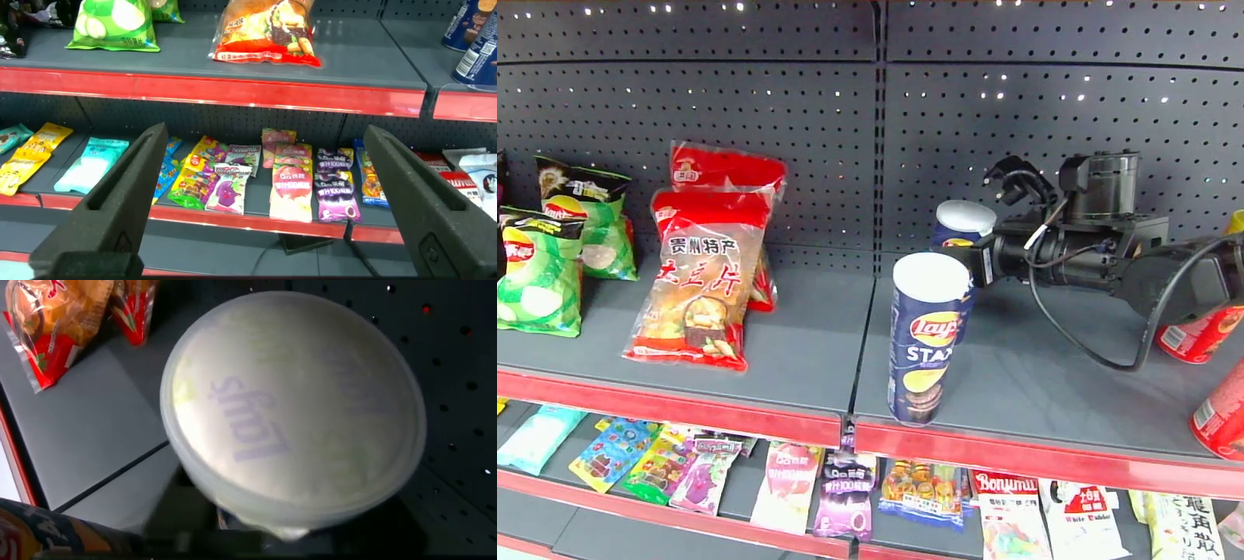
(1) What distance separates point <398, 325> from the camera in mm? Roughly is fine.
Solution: It's 178 mm away.
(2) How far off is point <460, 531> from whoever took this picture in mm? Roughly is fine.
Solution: It's about 227 mm away.
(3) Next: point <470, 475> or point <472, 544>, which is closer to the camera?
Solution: Point <470, 475> is nearer.
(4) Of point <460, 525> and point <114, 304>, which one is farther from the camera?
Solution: Point <114, 304> is the farther one.
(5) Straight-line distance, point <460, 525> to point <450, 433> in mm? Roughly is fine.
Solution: About 96 mm apart.
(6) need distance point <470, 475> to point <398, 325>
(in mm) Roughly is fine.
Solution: The distance is about 125 mm.
